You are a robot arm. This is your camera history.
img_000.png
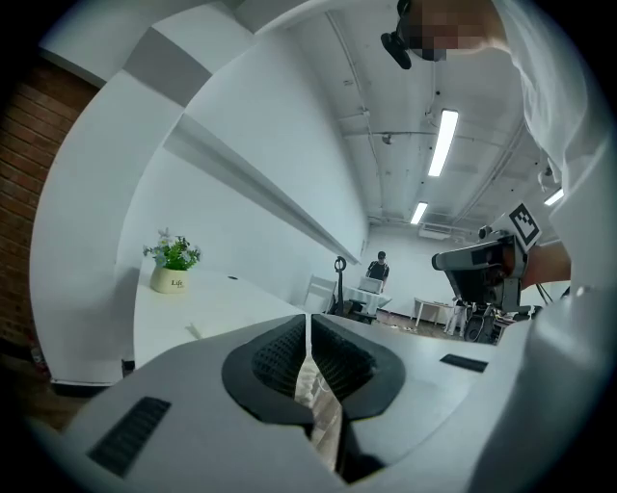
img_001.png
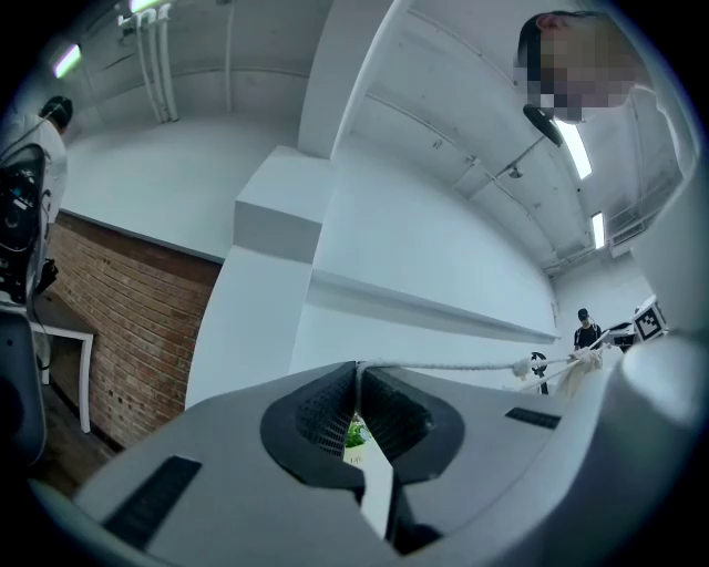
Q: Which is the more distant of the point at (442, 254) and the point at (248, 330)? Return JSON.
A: {"value": "point at (442, 254)"}
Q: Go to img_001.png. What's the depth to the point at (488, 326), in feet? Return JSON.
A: {"value_ft": 4.8}
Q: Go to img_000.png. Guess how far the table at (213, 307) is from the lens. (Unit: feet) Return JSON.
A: {"value_ft": 1.3}
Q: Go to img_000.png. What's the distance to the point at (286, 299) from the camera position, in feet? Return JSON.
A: {"value_ft": 5.7}
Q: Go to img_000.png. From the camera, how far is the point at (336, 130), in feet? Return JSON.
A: {"value_ft": 6.0}
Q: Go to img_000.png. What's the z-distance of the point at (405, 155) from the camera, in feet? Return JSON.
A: {"value_ft": 7.3}
